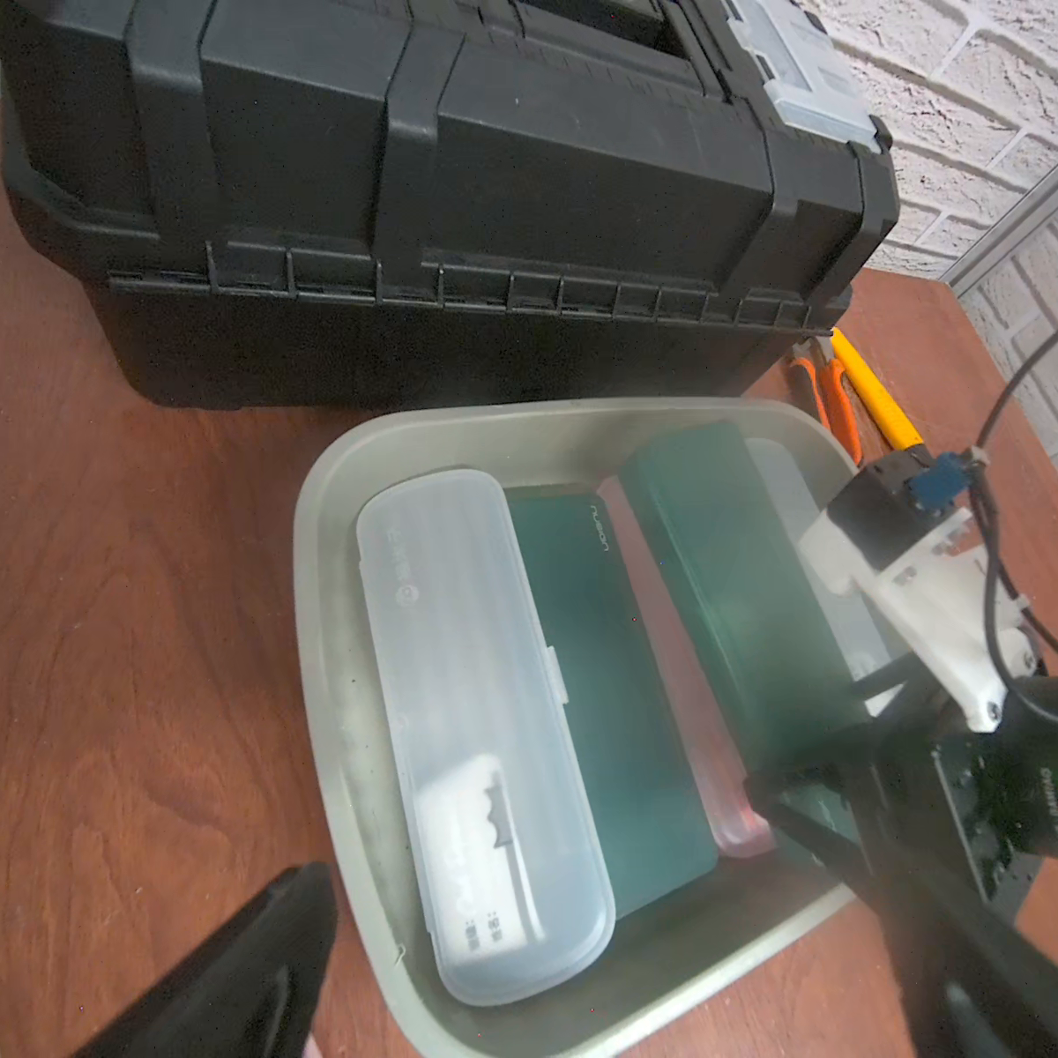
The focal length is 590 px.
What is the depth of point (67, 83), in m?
0.169
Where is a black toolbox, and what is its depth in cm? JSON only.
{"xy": [370, 204], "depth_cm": 22.7}
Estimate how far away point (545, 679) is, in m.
0.277
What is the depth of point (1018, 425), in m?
0.689
